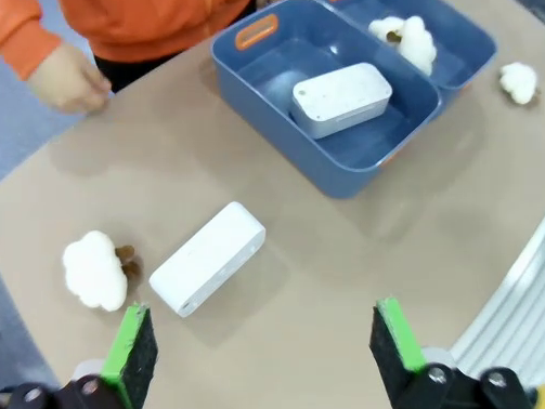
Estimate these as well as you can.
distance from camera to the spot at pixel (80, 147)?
21.0in
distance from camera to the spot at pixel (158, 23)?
22.7in
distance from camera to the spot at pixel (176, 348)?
17.0in
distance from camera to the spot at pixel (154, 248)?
18.9in
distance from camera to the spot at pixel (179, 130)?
21.7in
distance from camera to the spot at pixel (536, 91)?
24.5in
